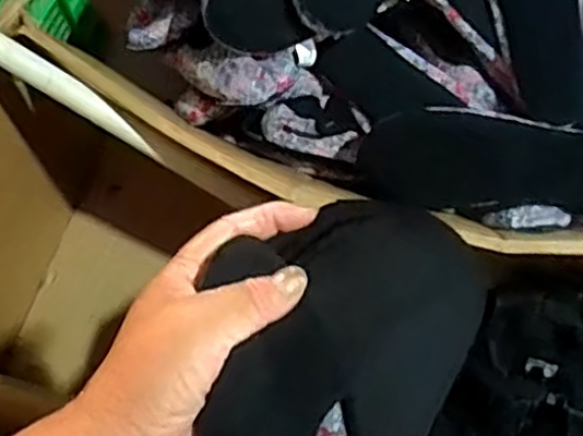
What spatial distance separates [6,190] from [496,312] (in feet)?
1.675

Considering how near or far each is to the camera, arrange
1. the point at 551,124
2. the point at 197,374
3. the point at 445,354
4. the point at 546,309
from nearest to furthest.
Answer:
1. the point at 197,374
2. the point at 445,354
3. the point at 551,124
4. the point at 546,309

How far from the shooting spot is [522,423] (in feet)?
2.594

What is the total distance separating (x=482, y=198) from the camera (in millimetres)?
696

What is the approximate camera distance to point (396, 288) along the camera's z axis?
1.544ft

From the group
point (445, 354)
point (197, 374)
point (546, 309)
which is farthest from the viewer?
point (546, 309)

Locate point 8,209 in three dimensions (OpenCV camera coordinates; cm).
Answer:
(-28.7, -0.9, 77.1)

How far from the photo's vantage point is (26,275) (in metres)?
0.841

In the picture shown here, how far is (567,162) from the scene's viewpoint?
0.687 meters

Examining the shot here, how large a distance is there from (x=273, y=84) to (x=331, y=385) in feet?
1.315

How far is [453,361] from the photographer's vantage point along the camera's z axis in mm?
487

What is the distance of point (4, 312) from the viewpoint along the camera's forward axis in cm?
82.5

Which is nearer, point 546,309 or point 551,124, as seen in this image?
point 551,124

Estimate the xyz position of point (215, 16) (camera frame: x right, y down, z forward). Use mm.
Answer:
(-84, -226, 835)

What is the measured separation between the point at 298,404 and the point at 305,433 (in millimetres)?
13

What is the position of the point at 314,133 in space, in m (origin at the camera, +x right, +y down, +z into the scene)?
(0.024, -0.084, 0.744)

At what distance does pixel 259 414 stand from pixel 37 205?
0.536 meters

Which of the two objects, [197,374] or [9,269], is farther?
[9,269]

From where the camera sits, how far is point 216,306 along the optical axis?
1.129 feet

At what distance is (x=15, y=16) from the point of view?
650 mm

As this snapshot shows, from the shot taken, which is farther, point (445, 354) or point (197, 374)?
point (445, 354)

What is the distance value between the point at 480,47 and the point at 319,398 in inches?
18.72

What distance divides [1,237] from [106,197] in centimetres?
15.2
